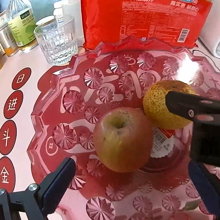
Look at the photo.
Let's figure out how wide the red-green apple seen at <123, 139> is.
To grasp the red-green apple seen at <123, 139>, the gripper must open about 2.4 in.

